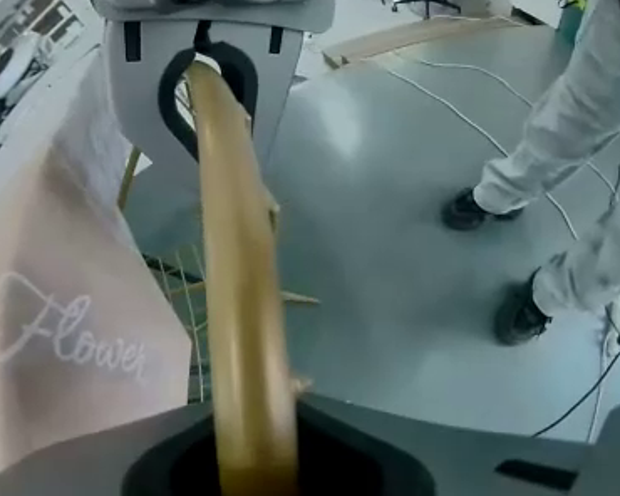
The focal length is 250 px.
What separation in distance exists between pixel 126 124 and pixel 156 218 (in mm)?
1234

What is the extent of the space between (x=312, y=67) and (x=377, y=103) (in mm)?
1076

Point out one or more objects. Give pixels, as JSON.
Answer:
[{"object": "chair rail", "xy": [235, 260]}]

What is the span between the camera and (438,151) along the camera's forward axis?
95.5 centimetres

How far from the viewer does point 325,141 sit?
107.8 centimetres

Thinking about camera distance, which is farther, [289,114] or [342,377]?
[289,114]

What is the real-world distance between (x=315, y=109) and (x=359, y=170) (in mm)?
439

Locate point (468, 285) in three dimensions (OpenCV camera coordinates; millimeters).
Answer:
(498, 109, 749)

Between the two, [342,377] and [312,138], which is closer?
[342,377]

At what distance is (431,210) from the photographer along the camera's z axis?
0.868 meters

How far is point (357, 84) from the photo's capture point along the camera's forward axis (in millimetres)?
1194

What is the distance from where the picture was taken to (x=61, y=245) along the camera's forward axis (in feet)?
0.425

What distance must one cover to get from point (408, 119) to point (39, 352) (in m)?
1.276

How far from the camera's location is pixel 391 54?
1.261 meters

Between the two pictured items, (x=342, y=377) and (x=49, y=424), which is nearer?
(x=49, y=424)

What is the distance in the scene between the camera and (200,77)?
0.082 m

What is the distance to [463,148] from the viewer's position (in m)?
0.941

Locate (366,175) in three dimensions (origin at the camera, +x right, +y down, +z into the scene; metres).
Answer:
(0.218, -0.279, 0.973)
